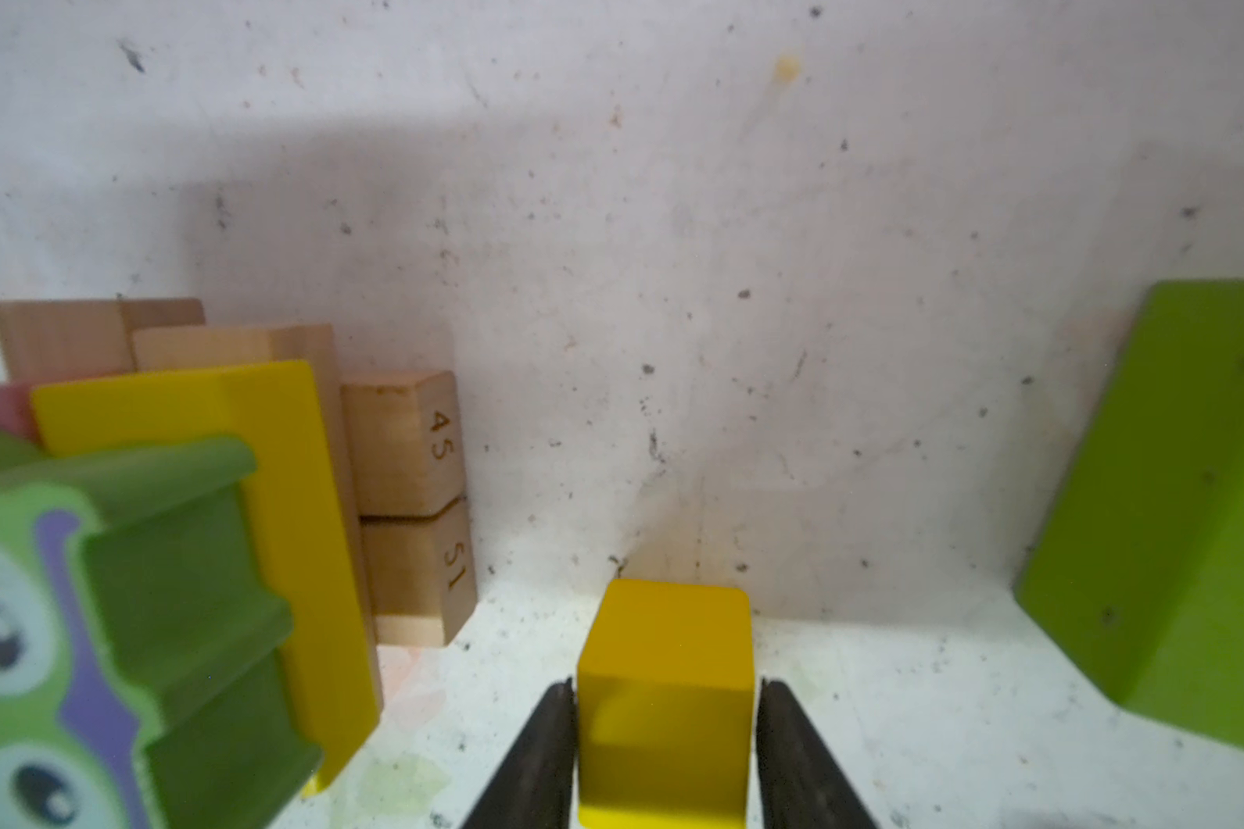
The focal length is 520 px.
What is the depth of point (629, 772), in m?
0.09
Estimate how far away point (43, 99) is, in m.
0.11
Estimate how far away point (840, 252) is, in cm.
9.6
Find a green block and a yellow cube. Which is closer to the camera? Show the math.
Green block: pixel (1224, 572), depth ~ 7.2 cm
Yellow cube: pixel (667, 656), depth ~ 9.2 cm
Depths: 7.2 < 9.2
Closer to the camera: green block
